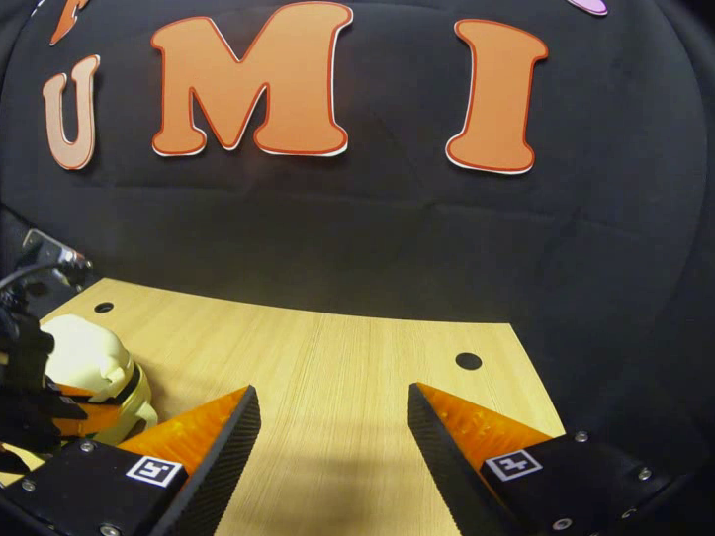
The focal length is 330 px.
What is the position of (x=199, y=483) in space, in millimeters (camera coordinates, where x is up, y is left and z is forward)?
(-75, 45, 66)

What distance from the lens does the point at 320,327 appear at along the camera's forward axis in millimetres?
677

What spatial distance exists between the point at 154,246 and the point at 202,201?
0.679 ft

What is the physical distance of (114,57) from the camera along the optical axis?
357 millimetres

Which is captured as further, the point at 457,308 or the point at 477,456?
the point at 457,308

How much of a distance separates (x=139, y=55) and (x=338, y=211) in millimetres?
543

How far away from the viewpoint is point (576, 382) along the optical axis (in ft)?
2.353

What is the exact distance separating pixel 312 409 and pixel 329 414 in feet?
0.101

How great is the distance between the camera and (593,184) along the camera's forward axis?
0.483m

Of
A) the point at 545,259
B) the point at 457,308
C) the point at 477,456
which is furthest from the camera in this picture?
the point at 457,308

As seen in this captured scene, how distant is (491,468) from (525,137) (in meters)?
0.556

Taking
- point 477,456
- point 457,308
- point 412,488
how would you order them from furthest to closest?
point 457,308 > point 412,488 > point 477,456

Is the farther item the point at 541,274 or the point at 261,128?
the point at 541,274

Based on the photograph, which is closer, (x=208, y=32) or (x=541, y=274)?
(x=208, y=32)

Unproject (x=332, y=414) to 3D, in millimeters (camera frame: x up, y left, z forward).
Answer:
(-269, 34, 465)

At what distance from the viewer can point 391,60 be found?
0.395m

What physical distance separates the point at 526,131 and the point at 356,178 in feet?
1.048

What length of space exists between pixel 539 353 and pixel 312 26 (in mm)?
990

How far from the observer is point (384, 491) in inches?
13.09

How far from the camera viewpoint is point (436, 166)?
49.9 centimetres

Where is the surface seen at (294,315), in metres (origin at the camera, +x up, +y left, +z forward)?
(-0.125, 0.143, 0.711)

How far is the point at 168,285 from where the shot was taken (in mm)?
702

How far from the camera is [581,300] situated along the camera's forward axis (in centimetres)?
64.0
